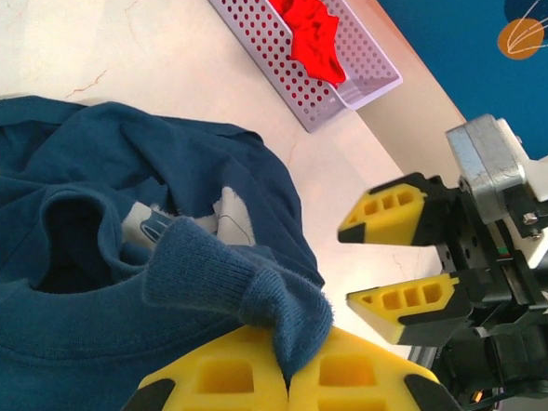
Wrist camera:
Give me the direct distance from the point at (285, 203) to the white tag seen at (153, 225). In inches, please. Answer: About 7.2 in
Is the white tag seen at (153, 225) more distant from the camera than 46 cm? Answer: No
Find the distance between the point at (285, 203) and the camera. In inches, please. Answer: About 16.8 in
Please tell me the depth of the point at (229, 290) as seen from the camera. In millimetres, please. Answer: About 73 mm
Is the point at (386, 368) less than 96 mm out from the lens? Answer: Yes
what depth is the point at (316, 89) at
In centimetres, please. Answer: About 51.2 cm
